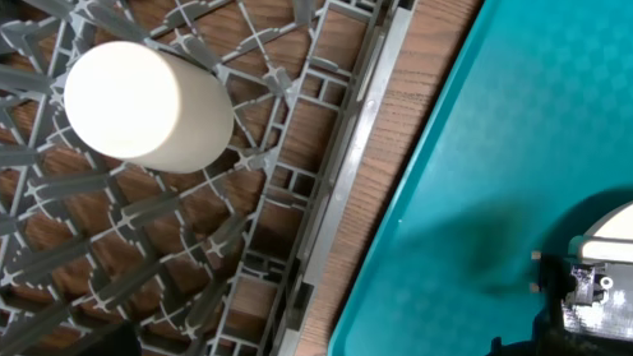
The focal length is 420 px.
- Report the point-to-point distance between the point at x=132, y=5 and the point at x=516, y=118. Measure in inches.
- 11.9 in
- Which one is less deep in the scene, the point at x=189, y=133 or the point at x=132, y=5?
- the point at x=189, y=133
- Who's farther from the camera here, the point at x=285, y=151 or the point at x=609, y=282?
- the point at x=285, y=151
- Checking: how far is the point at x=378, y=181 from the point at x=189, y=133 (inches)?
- 6.2 in
